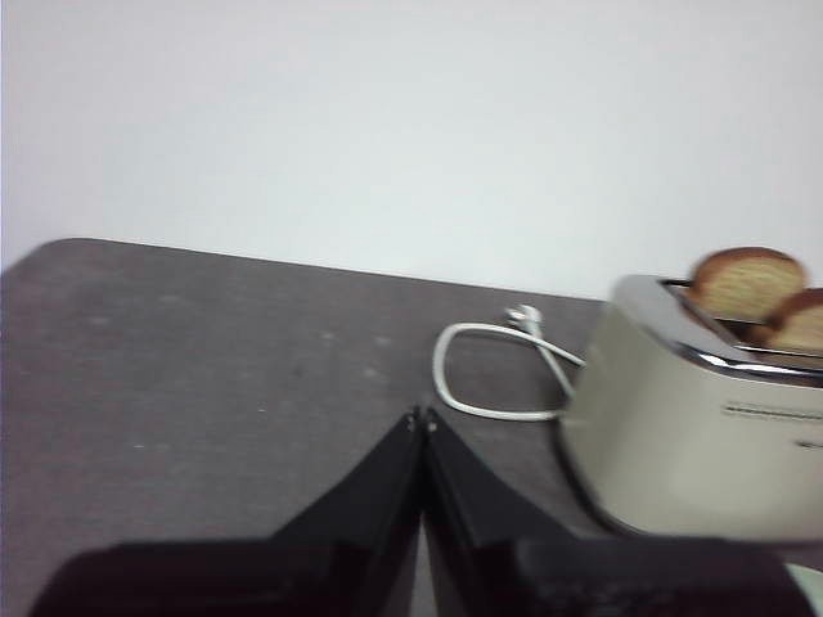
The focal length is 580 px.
<question>Of the gripper's left or right sides in the wrist camera view, which one lacks the toaster?</question>
<answer>left</answer>
<question>Which direction in the picture, right or left, would the toaster travel if it were pushed directly away from the gripper?</question>
<answer>right</answer>
